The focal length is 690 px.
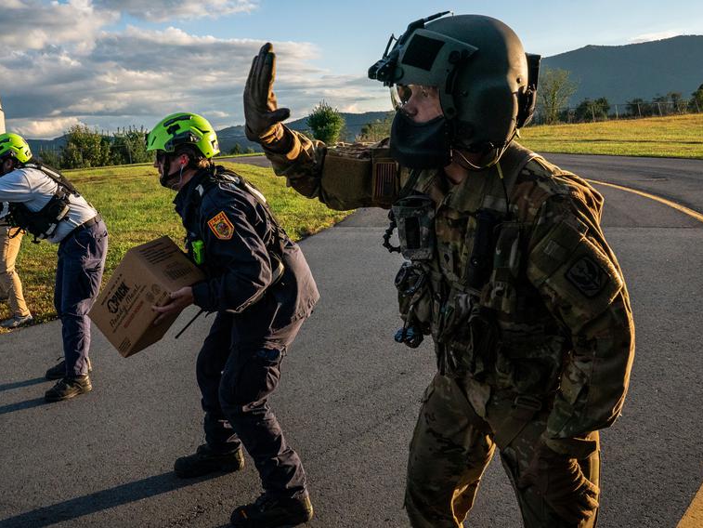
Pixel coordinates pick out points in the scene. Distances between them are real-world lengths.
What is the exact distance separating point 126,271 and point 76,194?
2.59m

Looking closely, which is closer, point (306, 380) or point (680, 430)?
point (680, 430)

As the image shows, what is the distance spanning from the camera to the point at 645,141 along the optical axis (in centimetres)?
3342

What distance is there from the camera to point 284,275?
148 inches

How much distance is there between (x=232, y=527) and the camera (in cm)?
353

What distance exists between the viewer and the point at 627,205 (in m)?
12.7

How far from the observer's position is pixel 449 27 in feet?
7.43

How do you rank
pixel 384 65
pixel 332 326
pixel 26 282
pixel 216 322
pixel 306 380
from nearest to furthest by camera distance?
pixel 384 65
pixel 216 322
pixel 306 380
pixel 332 326
pixel 26 282

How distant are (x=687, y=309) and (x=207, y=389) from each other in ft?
15.3

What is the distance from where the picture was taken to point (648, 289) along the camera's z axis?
23.5 feet

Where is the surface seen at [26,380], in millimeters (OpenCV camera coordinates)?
(-2688, 964, 5664)

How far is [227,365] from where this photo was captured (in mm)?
3655

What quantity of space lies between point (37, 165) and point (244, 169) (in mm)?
21551

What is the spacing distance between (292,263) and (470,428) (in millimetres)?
1630

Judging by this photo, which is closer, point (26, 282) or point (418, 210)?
point (418, 210)

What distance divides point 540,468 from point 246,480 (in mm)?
2284

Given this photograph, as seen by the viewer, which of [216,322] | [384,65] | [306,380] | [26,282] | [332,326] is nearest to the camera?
[384,65]

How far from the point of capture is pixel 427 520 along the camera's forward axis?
100 inches

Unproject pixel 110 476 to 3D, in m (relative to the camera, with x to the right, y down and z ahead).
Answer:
(-1.42, 1.25, 4.04)

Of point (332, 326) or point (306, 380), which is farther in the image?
point (332, 326)

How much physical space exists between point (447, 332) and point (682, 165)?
20.6m

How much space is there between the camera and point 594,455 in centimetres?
232

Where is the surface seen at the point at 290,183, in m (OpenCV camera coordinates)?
(-0.25, -0.33, 2.80)
